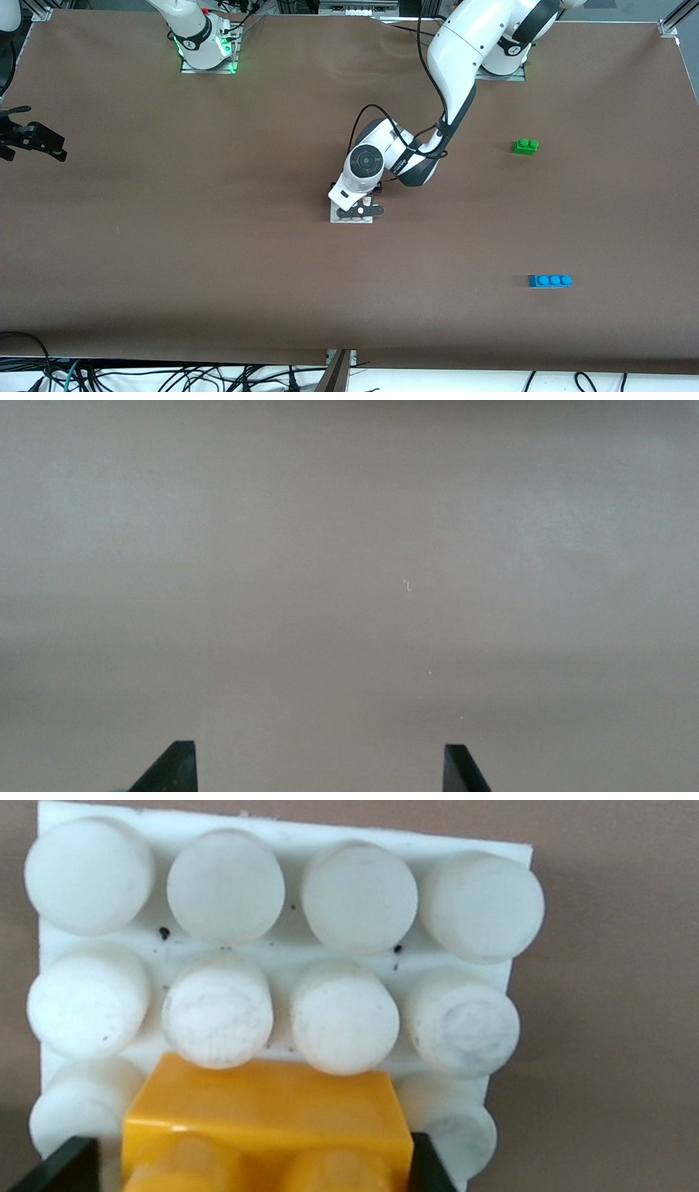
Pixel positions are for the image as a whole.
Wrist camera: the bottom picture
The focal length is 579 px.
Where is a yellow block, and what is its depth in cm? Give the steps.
Position in the image: (265, 1172)
Edges: (122, 1165), (410, 1176)
Size in pixels = √((410 - 122)² + (1176 - 1165)²) = 288 px
True size ≈ 6.4 cm
Distance = focal length · true size / size in pixels = 579 · 6.4 / 288 = 12.9 cm
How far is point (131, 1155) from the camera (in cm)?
12.7
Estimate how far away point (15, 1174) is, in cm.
17.6
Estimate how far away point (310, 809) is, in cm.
15.4
